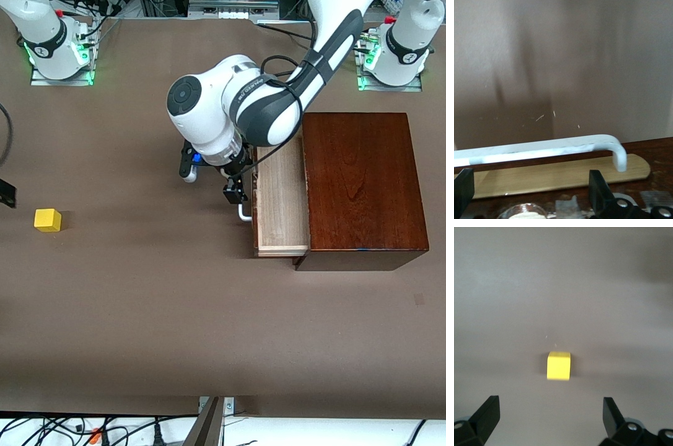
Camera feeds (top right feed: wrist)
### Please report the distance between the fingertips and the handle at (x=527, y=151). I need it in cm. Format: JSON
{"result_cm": 2.0}

